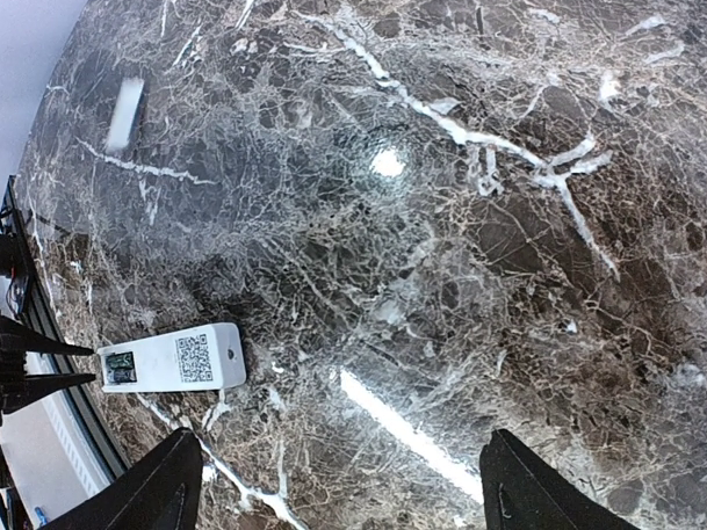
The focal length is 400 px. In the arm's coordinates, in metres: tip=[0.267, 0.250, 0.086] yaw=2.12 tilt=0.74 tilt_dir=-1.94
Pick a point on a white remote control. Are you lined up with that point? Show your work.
White remote control: pixel (199, 358)
Where the gripper would land if it went straight down: (430, 392)
Gap right in the picture ≈ -0.120 m
Gap up in the picture ≈ 0.007 m
Picture right, in the arm's axes = (cos(yaw), sin(yaw)) = (cos(2.12), sin(2.12)) = (-0.522, 0.853)
Picture up, in the arm's axes = (-sin(yaw), cos(yaw)) = (-0.853, -0.522)
Move = gap right × picture right + gap up × picture up = -0.120 × (-0.522, 0.853) + 0.007 × (-0.853, -0.522) = (0.057, -0.106) m
New position = tip + move = (0.267, 0.250) + (0.057, -0.106) = (0.324, 0.144) m
Length of the move = √(0.057² + (-0.106)²) = 0.120 m
Lined up (within 0.02 m)? 0.120 ≥ 0.02, so no
